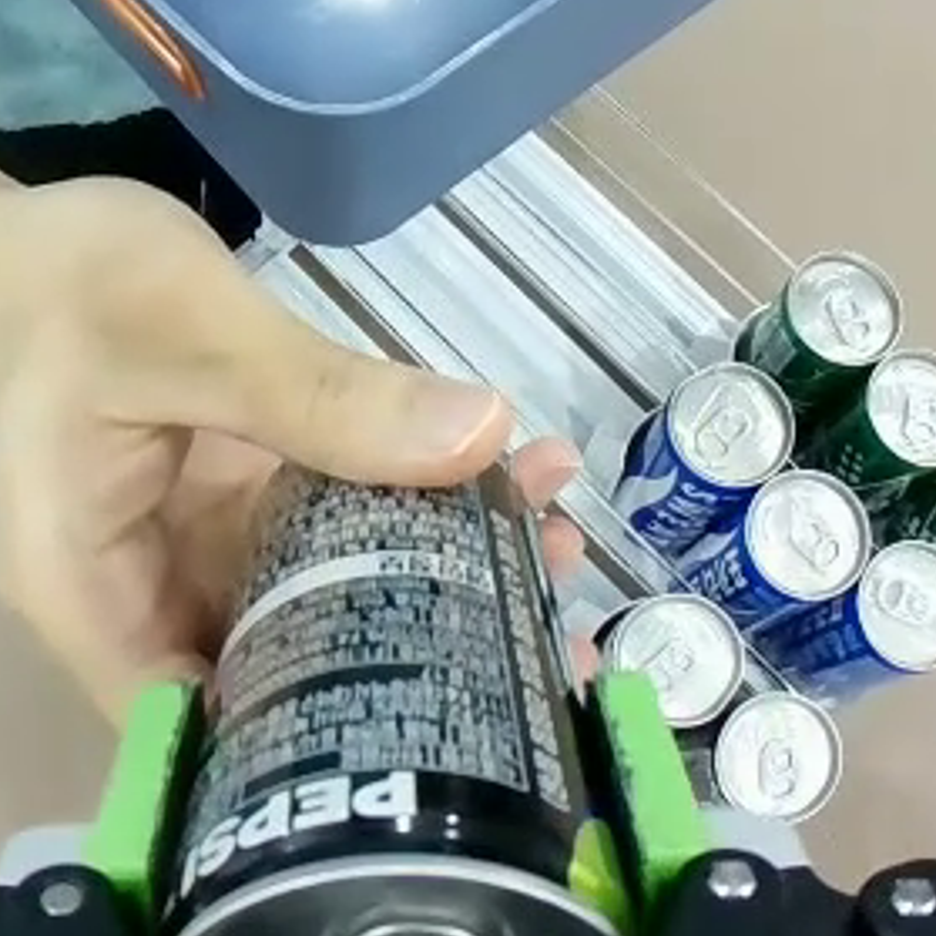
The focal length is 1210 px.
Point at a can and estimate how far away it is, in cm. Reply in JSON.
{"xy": [380, 702], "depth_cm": 11.8}
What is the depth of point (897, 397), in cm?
46.7
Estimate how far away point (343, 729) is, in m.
0.114
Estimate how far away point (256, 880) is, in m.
0.096
